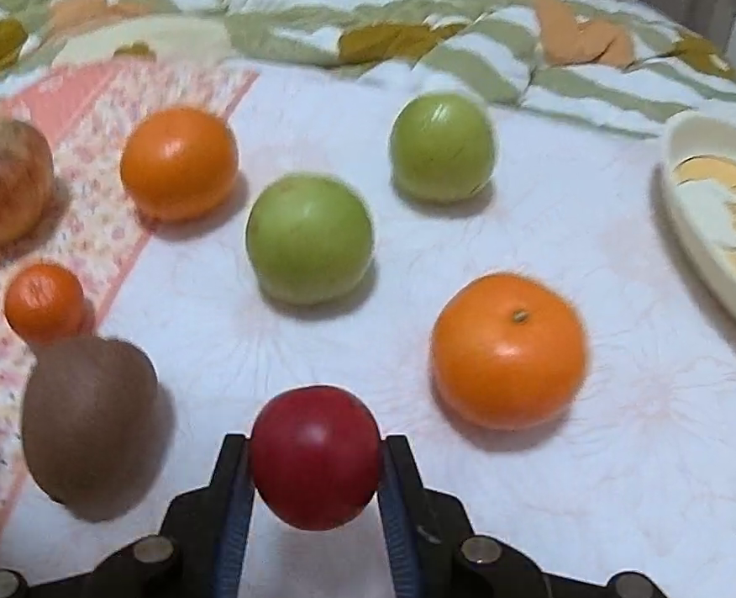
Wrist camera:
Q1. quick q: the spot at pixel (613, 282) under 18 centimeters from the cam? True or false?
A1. False

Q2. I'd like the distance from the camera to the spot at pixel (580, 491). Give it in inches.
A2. 6.9 inches

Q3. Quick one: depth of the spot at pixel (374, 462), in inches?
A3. 4.2 inches

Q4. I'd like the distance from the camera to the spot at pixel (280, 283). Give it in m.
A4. 0.199 meters

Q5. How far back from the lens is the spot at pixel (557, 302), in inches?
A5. 6.9 inches

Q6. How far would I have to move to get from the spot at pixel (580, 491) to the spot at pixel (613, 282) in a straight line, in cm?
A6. 10.8 centimeters

